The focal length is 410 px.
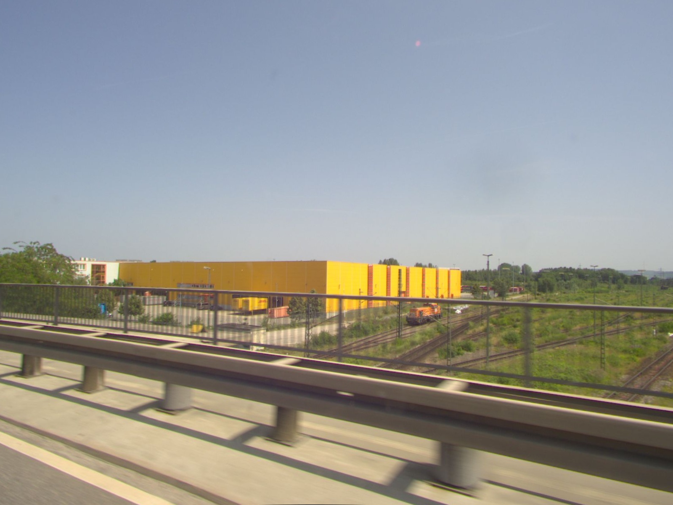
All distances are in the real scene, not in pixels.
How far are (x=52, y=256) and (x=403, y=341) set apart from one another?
159 feet

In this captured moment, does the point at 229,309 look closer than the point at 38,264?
Yes

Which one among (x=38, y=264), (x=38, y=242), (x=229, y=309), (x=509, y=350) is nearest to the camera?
(x=229, y=309)

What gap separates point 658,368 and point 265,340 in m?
48.5

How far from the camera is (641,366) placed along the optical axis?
53.3 meters

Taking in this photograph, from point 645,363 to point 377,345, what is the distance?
3405 centimetres

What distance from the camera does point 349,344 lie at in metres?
61.7

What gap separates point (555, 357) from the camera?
54328mm

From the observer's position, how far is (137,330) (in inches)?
319

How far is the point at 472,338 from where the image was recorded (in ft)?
240

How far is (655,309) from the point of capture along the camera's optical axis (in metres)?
4.43

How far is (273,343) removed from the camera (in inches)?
2407

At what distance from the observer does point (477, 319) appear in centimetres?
516

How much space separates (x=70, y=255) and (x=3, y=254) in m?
6.56

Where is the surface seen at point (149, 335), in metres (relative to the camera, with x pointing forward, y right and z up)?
(8.36, -3.90, -1.67)

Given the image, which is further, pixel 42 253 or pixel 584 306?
pixel 42 253

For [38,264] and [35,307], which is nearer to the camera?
[35,307]

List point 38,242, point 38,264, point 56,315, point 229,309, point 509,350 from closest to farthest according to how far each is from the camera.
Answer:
point 229,309 < point 56,315 < point 38,264 < point 38,242 < point 509,350

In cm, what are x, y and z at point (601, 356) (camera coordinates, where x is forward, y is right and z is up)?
(5429, 3346, -1271)

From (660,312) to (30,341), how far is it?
693 cm

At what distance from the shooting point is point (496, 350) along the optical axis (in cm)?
6020

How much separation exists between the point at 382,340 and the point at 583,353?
27261 mm

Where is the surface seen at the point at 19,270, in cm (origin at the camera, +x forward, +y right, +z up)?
(3976, -3198, -176)
